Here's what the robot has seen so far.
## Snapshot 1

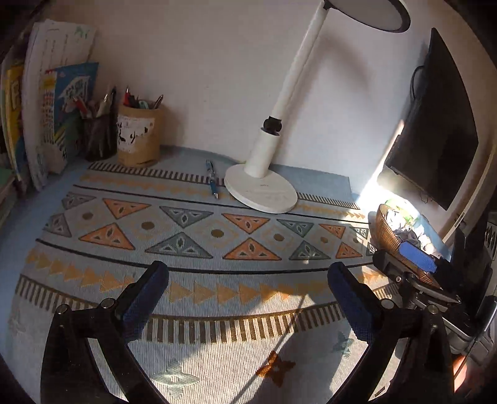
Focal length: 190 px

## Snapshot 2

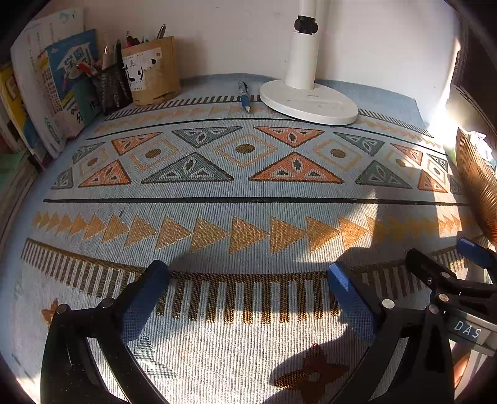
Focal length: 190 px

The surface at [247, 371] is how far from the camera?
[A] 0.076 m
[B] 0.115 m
A
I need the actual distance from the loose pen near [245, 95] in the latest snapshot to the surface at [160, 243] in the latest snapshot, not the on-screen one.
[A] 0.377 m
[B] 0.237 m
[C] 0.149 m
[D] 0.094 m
B
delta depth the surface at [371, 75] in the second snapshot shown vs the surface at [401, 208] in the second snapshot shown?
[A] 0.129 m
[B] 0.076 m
A
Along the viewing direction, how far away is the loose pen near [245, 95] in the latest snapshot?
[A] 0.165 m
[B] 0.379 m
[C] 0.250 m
C
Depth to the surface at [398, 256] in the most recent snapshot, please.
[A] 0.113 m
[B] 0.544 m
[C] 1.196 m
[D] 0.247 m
A
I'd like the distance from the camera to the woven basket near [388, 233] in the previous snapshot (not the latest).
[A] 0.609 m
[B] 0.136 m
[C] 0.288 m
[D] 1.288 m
C
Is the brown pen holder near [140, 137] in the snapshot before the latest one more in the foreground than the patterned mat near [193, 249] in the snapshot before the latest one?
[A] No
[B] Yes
A
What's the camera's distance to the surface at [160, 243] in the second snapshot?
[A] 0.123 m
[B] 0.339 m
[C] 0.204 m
A
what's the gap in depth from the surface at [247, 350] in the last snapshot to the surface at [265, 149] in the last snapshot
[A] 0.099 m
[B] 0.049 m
A
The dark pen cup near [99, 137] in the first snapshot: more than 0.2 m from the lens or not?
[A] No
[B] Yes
B
